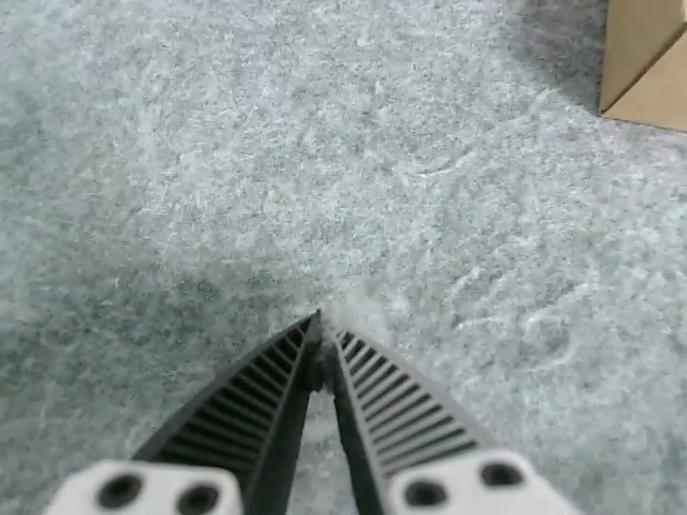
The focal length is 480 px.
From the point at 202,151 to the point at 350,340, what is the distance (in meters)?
0.099

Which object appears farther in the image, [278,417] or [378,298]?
[378,298]

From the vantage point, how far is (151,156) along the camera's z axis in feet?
0.593

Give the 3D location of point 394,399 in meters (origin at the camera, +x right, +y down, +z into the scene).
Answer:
(0.010, 0.029, 0.099)

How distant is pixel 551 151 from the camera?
18.1 centimetres

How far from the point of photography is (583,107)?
185mm

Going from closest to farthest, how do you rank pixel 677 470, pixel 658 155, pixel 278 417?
pixel 278 417 < pixel 677 470 < pixel 658 155

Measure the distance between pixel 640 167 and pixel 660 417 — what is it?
0.088 meters

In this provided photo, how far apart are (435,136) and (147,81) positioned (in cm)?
11.3

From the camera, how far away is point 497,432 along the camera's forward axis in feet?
0.515

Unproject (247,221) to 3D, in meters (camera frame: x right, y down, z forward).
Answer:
(-0.035, -0.013, 0.174)

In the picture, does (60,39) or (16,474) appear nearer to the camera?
(16,474)

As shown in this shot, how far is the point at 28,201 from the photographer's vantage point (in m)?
0.177

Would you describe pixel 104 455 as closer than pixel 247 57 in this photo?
Yes

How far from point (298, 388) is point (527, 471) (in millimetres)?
55

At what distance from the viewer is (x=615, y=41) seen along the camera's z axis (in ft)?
0.587

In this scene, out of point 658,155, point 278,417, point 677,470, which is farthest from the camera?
point 658,155

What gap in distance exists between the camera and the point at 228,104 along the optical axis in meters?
0.186

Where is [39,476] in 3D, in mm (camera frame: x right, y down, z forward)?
(-97, 70, 154)

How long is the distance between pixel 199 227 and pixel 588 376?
0.467 feet

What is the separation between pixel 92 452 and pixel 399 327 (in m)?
0.107

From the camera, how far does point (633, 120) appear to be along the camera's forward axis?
18.2cm

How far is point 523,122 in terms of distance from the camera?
0.602ft
